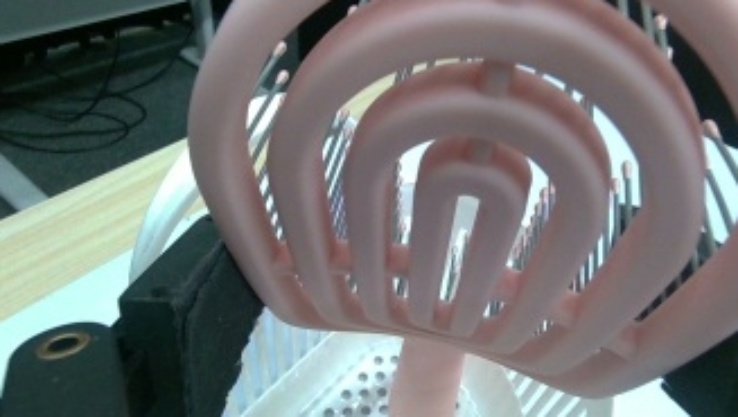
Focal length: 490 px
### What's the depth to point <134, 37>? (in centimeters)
190.8 centimeters.

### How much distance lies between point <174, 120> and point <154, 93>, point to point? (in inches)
7.0 inches.

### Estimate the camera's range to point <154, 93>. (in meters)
1.641 meters.

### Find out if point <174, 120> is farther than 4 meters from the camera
No.

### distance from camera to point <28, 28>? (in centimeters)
134.2 centimeters.

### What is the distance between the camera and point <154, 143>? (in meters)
1.453 meters.

